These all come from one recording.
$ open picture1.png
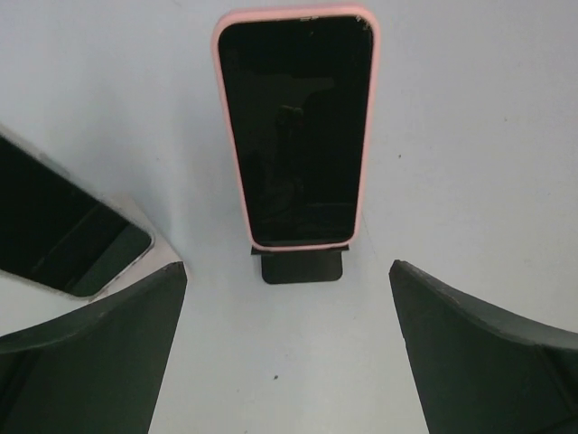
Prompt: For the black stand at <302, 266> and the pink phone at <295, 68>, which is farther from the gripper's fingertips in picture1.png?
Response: the black stand

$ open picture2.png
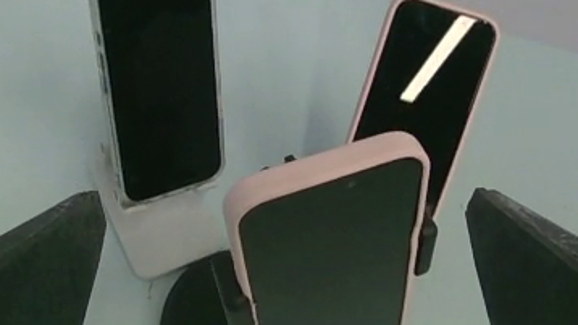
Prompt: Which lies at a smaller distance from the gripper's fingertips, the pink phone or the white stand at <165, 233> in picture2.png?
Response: the pink phone

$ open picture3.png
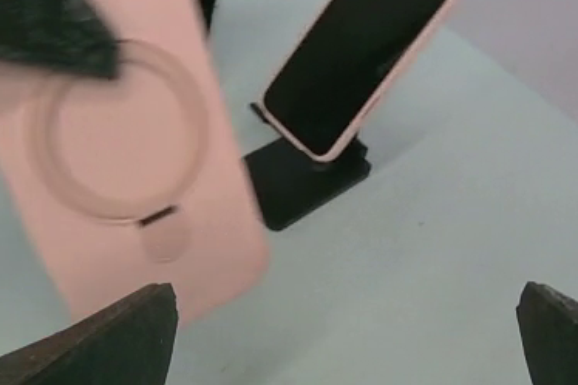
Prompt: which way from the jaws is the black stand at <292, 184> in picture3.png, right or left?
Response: left

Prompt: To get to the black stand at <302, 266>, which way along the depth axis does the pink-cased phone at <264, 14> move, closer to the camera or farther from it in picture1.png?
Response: farther

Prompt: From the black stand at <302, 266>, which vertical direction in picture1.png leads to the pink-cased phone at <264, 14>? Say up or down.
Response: up

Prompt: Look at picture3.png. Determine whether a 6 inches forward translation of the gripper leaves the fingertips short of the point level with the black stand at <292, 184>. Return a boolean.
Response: true

